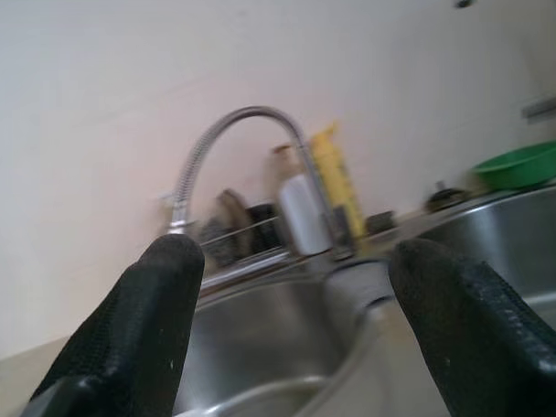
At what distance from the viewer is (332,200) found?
0.605 m

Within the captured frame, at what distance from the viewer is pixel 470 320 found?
0.225 ft

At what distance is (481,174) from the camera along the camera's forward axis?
1.934ft

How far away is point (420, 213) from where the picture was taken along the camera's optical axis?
2.039 ft

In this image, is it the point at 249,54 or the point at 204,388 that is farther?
the point at 249,54

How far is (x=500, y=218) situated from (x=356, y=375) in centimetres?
38.8

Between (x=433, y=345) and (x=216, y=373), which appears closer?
(x=433, y=345)

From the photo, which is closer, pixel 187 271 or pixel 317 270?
pixel 187 271

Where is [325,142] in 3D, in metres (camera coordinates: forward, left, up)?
(0.609, -0.076, 0.108)

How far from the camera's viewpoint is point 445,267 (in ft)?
0.257

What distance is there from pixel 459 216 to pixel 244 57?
0.427 m

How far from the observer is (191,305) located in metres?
0.093

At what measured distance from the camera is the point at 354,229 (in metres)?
0.604

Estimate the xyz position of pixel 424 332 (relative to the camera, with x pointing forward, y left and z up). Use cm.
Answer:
(8.7, -3.5, -2.9)

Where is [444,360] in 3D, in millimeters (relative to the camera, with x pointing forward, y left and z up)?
(79, -35, -32)

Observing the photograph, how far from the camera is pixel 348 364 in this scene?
0.291 metres

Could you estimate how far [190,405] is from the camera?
52.9 cm

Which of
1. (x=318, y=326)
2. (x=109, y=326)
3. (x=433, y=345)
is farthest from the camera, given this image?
(x=318, y=326)

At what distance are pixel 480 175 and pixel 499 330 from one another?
0.607 meters

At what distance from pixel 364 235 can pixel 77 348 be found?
0.573m

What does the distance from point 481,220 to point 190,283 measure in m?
0.552

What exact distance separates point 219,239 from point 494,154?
1.614 feet

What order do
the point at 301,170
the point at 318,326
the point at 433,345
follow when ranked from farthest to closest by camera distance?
the point at 301,170 → the point at 318,326 → the point at 433,345
